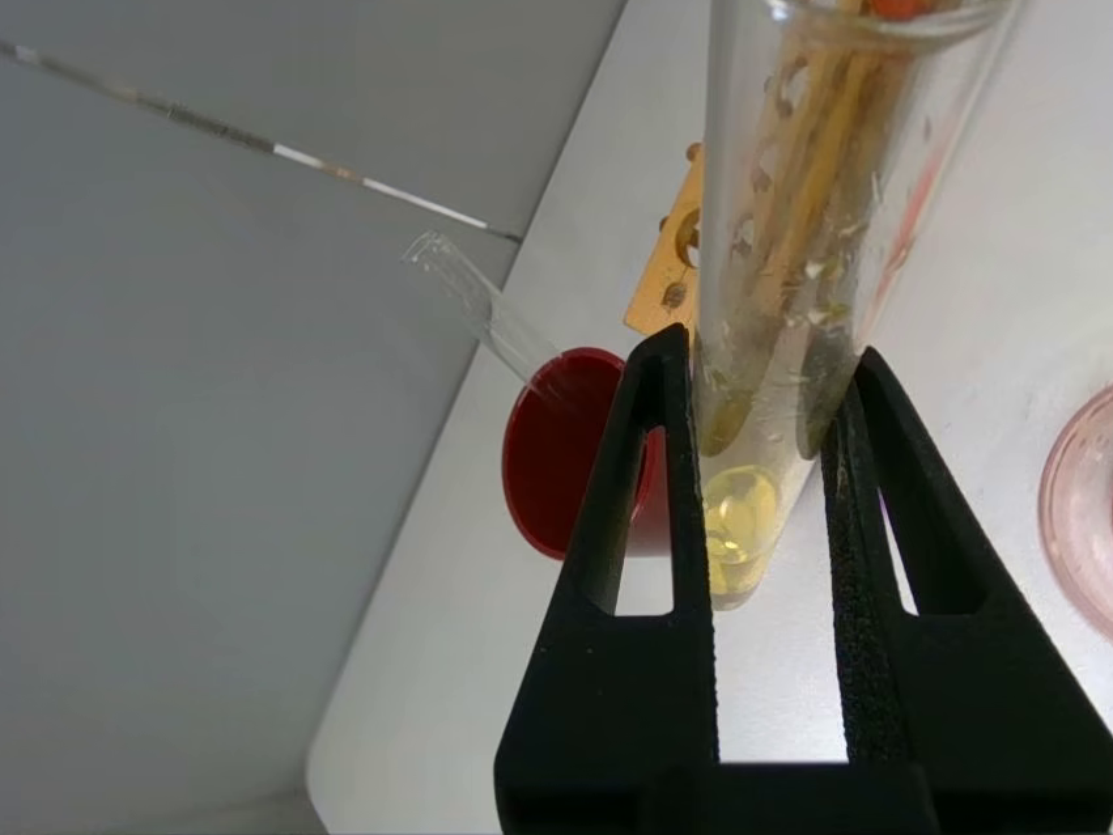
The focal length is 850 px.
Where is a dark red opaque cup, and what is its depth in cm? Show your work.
Location: (560, 415)
Endpoints: (522, 535), (580, 347)
Size in pixels = sqrt((580 - 522)^2 + (535 - 347)^2) = 197 px
Real size: about 7.8 cm
Depth = focal length * real size / size in pixels = 850 * 7.8 / 197 = 33.7 cm
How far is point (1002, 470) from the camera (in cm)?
31.2
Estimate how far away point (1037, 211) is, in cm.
31.7
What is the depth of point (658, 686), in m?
0.075
